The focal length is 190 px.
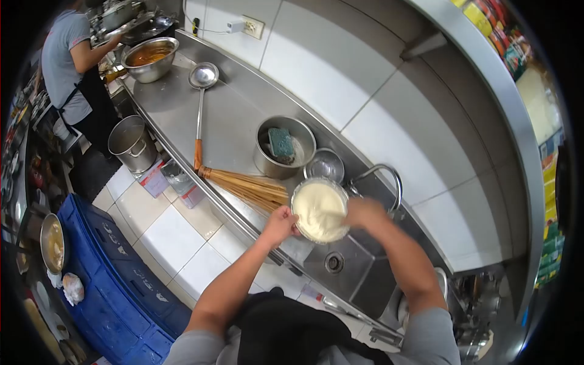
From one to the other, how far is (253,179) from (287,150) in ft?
0.527

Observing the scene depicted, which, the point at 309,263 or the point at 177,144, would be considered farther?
the point at 309,263

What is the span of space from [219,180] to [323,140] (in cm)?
38.7

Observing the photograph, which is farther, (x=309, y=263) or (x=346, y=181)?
(x=309, y=263)

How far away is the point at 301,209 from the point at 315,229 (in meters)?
0.075

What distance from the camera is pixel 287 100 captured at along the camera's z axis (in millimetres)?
754

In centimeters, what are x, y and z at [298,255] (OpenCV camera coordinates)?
(4.3, 21.7, 57.5)

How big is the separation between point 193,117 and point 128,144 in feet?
1.364

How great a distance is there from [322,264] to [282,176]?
1.653 ft

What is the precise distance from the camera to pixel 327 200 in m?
0.618

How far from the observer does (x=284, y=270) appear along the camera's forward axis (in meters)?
1.367

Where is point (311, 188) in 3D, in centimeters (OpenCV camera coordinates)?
(8.6, 0.2, 60.1)

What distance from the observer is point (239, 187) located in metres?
0.558

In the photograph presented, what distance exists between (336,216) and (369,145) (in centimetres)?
26.4

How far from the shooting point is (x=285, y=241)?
587 mm

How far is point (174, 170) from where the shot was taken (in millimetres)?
971

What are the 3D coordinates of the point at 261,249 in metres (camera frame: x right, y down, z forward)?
(-0.057, 0.148, 0.426)

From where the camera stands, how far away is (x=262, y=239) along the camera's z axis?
446 mm

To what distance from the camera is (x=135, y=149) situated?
28.21 inches

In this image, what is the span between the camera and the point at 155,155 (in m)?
0.936
